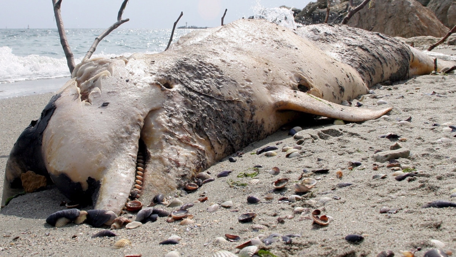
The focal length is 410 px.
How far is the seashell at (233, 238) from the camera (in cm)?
220.3
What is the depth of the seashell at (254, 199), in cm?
276.6
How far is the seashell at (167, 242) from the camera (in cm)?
227.5
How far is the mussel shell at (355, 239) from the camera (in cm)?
190.5
